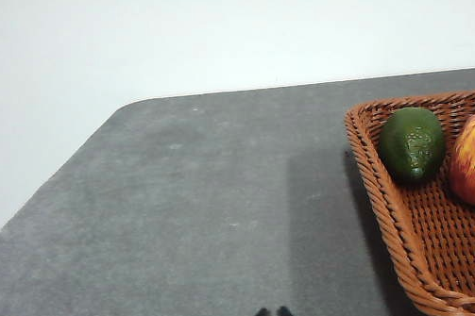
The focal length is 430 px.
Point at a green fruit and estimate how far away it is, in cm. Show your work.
Location: (411, 141)
Endpoints: (379, 145), (444, 145)
Apparent span = 444 - 379 = 65 px
True span ≈ 5.2 cm
Distance = focal length * true span / apparent span = 430 * 5.2 / 65 = 34.4 cm
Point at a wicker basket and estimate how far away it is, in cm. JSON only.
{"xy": [447, 244], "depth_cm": 30.8}
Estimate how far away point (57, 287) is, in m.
0.323
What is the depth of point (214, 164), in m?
0.478
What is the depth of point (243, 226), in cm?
36.8
